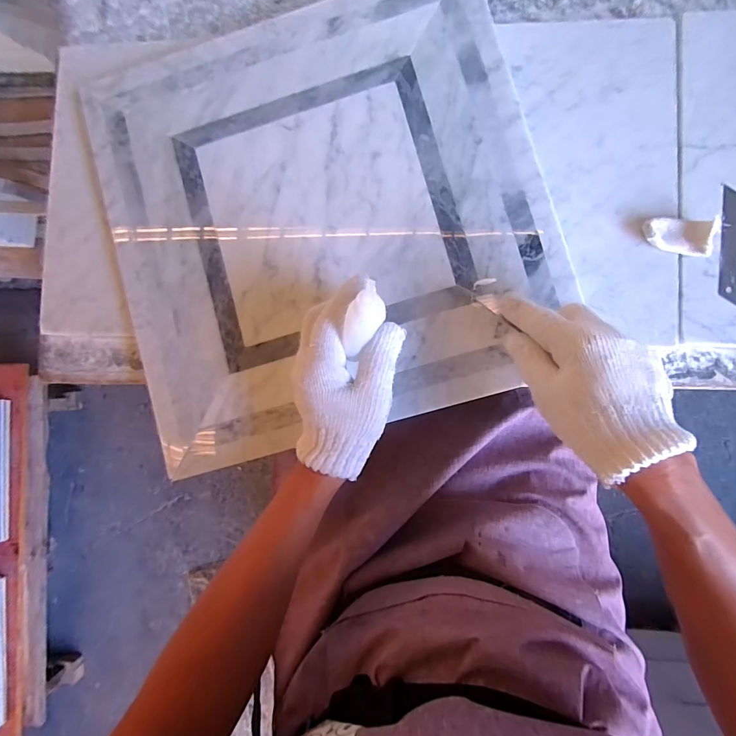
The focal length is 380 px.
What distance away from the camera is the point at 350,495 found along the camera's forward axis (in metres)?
0.423

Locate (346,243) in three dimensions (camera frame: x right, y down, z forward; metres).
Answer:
(-0.018, -0.114, 0.341)

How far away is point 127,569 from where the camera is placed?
4.203 ft

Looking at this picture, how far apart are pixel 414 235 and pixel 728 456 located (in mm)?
1163

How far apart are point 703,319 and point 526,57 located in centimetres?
28.7

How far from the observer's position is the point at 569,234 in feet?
1.069

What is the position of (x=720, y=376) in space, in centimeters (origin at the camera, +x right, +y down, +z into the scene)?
(31.6, 0.7, 31.6)

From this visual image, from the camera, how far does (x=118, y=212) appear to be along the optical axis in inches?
14.80

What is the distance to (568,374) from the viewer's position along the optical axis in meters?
0.242

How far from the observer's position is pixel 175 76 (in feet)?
1.213

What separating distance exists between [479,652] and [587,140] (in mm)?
431

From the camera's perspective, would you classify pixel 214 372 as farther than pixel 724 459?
No

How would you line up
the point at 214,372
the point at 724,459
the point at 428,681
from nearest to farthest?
the point at 428,681, the point at 214,372, the point at 724,459

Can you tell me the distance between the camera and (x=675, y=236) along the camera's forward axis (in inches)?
12.11

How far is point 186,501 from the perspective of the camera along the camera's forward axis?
1.252m

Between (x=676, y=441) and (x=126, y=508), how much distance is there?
1489 millimetres

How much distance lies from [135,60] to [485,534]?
1.917 ft

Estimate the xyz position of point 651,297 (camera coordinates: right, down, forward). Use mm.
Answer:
(251, -63, 313)

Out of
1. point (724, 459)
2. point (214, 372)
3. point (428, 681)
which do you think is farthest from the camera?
point (724, 459)

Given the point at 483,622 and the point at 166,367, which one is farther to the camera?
the point at 166,367

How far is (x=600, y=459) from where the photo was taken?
0.740ft

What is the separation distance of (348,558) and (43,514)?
1.298m

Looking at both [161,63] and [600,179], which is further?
[161,63]
